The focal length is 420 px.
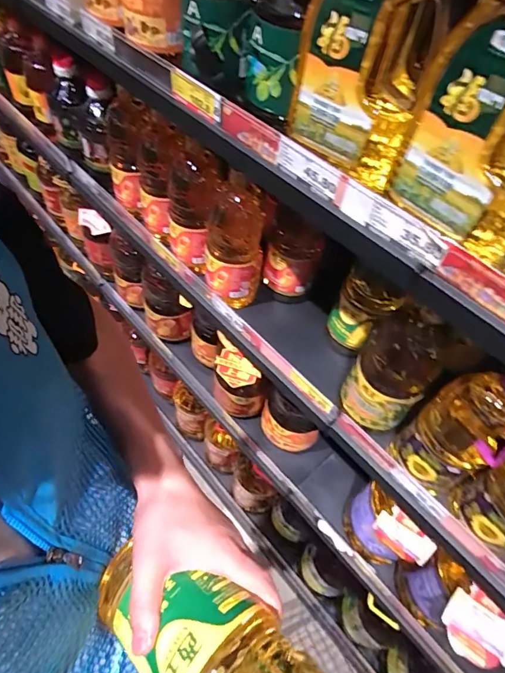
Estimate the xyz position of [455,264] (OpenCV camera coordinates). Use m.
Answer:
(0.193, -0.068, 0.408)

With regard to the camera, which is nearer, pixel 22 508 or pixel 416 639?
pixel 22 508

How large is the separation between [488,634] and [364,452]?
35.6 cm

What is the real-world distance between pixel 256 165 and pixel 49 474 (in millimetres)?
411

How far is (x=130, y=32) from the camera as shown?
0.600m

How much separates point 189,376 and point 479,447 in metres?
0.800

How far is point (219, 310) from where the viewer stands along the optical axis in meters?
0.830

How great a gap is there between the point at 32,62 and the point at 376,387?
108.0cm

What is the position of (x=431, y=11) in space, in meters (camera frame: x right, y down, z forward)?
(0.159, -0.289, 0.380)

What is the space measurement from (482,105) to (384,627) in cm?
113.6

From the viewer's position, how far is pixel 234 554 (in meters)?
0.368

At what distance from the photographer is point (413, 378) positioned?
23.31 inches

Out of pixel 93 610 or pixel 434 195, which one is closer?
pixel 93 610

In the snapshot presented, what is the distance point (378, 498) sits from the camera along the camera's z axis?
0.810m

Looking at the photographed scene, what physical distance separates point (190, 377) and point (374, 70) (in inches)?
35.98

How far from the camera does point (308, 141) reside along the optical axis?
0.471 meters

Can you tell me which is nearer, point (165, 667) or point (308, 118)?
point (165, 667)

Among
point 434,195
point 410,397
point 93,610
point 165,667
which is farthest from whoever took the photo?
point 410,397

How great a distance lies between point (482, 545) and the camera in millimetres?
604

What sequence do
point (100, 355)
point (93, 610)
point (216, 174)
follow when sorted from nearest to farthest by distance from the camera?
point (93, 610), point (100, 355), point (216, 174)

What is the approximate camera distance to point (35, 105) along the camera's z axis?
1.049 metres

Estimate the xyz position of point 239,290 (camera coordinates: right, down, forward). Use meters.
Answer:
(-0.026, -0.088, 0.807)

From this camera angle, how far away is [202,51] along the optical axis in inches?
19.51
